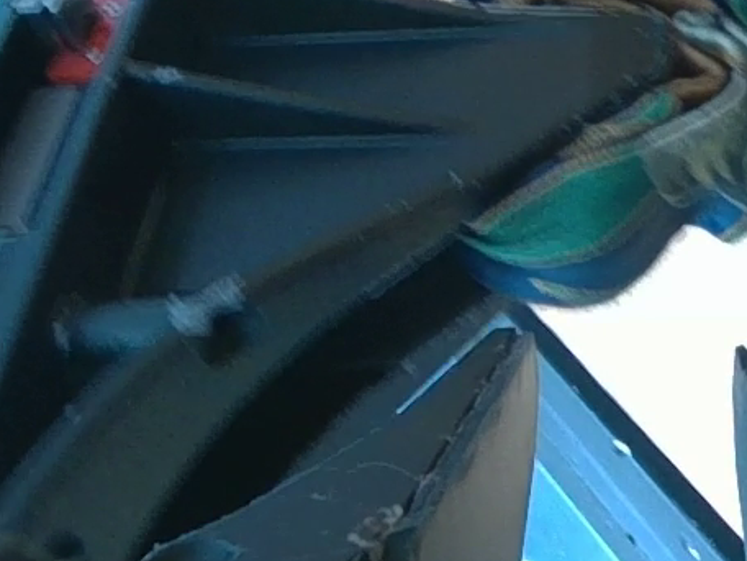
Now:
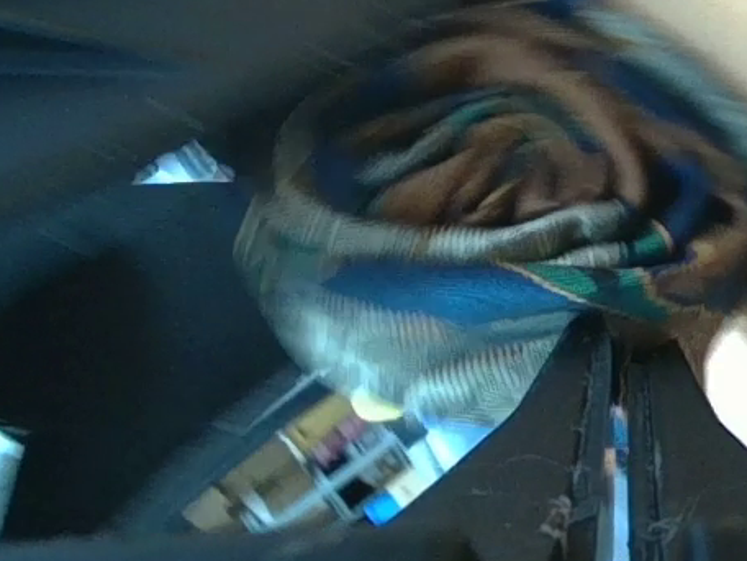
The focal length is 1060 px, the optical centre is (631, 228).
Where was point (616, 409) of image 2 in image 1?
moved
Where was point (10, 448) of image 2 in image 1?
hidden
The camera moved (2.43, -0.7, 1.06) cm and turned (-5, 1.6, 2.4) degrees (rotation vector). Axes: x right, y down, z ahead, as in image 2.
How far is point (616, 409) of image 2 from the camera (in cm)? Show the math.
Match in image 1: it moved, so can't triangulate
Depth by eye ≈ 11.0 cm
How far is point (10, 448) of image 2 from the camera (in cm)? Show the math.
Match in image 1: hidden, so can't triangulate
Depth by eye ≈ 17.9 cm
